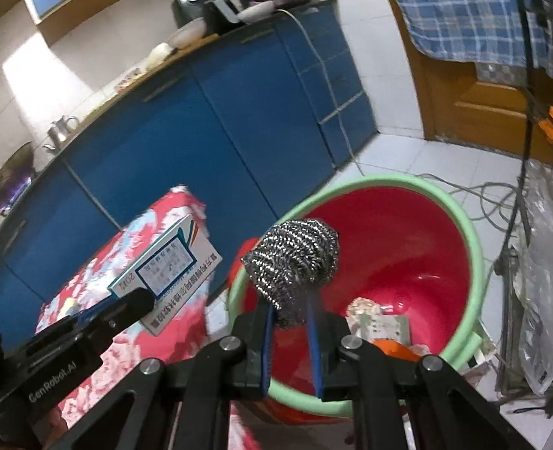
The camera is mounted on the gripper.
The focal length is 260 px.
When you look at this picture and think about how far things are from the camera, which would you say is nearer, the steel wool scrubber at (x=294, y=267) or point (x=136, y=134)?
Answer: the steel wool scrubber at (x=294, y=267)
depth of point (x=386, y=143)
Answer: 123.8 cm
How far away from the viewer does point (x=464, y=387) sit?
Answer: 4.8 cm
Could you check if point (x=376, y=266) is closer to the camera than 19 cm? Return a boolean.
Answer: false
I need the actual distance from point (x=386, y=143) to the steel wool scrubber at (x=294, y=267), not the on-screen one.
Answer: 132.0 cm
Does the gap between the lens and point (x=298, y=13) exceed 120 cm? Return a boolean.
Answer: false
